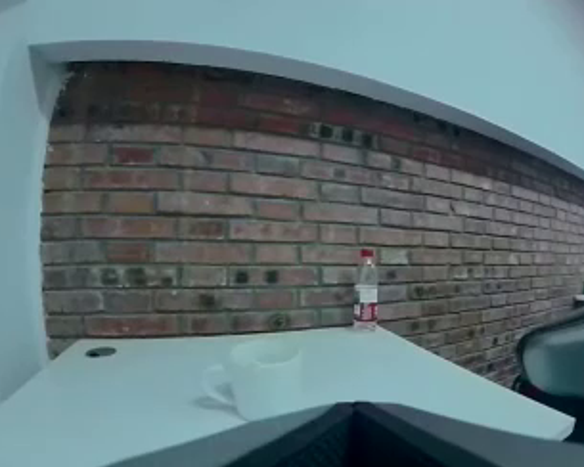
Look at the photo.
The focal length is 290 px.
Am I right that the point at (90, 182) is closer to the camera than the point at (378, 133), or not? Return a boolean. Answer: true
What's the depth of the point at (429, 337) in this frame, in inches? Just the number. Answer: 33.5
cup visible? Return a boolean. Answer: true
